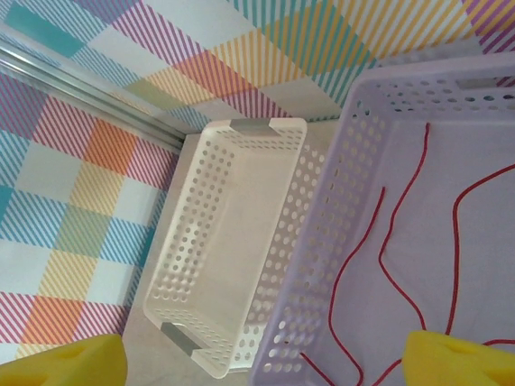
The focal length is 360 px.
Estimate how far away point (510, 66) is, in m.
0.26
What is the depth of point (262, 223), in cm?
50.3
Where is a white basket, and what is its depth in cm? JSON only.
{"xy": [216, 271], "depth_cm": 54.5}
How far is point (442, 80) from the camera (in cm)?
30.0
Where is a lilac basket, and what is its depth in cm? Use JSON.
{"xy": [489, 125], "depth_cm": 32.6}
